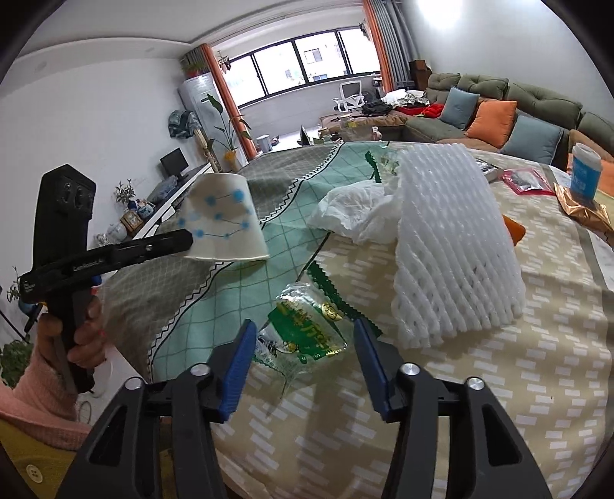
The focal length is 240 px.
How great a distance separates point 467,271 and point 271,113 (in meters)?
5.055

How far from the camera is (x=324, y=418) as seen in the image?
105 mm

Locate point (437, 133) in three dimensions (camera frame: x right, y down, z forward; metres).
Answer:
(1.007, -0.987, 1.353)

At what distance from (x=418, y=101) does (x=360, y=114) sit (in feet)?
2.357

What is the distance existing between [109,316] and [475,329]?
0.387m

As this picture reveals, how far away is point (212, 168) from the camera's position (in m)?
2.806

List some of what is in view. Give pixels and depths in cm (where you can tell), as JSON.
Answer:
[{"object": "counter", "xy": [498, 384]}, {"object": "wrapper", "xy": [303, 330], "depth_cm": 12.6}]

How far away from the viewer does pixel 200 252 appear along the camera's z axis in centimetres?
18.6

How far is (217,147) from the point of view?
9.508 ft

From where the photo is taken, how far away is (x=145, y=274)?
26.5 centimetres

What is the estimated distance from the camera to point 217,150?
2913mm

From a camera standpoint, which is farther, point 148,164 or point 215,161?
point 215,161

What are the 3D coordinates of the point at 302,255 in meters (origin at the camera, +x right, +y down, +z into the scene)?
(-0.001, -0.008, 0.205)

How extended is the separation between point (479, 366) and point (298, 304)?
110 millimetres

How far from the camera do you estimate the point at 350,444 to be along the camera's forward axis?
0.090 meters

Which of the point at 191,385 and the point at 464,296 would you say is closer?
the point at 191,385

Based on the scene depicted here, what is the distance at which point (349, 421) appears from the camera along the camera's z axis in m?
0.100

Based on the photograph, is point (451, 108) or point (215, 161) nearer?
point (451, 108)
